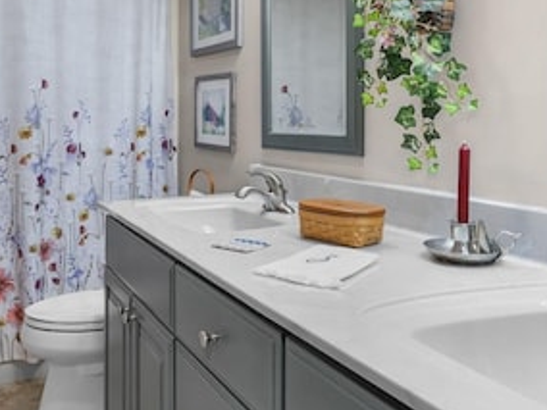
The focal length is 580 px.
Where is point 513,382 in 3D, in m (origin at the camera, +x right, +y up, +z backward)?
(0.34, -0.24, -0.88)

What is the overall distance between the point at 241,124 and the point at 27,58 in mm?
1012

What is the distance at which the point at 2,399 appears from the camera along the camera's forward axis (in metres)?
2.45

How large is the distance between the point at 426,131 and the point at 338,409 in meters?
0.75

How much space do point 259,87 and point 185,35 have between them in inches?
30.3

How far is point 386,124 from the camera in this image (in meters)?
1.53

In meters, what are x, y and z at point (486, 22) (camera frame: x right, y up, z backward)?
(0.45, 0.40, -1.23)

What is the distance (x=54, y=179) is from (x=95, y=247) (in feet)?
1.22

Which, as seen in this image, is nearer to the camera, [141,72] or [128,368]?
[128,368]

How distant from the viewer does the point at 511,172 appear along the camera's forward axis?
1226 mm

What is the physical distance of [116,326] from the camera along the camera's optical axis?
181 cm

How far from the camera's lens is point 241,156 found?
2.25m

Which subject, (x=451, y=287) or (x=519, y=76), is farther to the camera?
(x=519, y=76)

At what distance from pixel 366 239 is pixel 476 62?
46 centimetres

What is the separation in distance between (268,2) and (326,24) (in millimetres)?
337

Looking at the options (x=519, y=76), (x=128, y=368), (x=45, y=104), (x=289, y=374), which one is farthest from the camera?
(x=45, y=104)

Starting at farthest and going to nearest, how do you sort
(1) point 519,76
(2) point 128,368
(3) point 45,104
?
1. (3) point 45,104
2. (2) point 128,368
3. (1) point 519,76

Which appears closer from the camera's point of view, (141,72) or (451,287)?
(451,287)

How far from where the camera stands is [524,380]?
89 centimetres

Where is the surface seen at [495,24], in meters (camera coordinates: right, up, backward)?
(0.47, 0.39, -1.22)

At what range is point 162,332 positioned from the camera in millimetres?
1393

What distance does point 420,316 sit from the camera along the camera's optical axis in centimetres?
87

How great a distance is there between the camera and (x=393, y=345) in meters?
0.75
